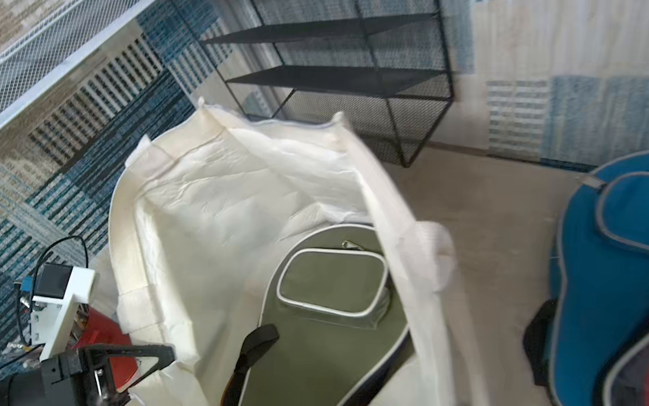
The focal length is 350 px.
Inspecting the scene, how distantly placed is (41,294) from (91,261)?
354 millimetres

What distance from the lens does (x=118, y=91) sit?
566 millimetres

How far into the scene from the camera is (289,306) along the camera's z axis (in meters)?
0.411

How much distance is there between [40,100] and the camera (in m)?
0.488

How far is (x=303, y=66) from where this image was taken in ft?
2.085

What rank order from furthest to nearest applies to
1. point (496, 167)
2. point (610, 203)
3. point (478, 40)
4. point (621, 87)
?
point (496, 167) → point (478, 40) → point (621, 87) → point (610, 203)

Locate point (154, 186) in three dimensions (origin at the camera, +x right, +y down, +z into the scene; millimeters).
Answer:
(-181, -16, 349)

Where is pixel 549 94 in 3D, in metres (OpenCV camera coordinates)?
(0.256, -0.114, 0.455)

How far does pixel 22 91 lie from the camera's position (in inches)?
16.75

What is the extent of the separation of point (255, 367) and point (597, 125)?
1.534ft

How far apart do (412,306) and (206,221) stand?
274mm

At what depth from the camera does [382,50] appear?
538 mm

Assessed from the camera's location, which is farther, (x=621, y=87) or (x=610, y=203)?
(x=621, y=87)

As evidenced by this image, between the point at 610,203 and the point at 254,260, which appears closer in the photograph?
the point at 610,203

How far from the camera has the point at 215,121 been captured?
12.92 inches

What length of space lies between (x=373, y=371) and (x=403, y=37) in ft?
1.279

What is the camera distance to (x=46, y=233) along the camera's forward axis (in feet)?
1.727

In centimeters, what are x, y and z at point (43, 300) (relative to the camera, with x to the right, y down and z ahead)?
(-25.9, 8.3, 28.1)

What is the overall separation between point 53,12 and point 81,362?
1.503ft

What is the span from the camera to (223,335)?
0.431 metres

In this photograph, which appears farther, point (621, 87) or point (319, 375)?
point (621, 87)

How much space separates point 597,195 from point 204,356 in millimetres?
455

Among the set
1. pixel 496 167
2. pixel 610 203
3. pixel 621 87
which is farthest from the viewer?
pixel 496 167
